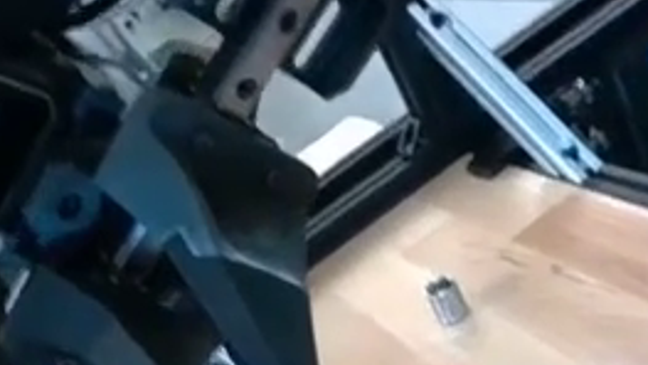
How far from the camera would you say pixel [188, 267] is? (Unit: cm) 17.8
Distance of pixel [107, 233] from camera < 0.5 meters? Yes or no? yes
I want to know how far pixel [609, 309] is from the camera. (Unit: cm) 38.6
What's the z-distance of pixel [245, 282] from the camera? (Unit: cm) 17.3
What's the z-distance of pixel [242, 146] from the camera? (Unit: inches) 8.0
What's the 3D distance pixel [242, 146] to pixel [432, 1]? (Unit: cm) 35.8
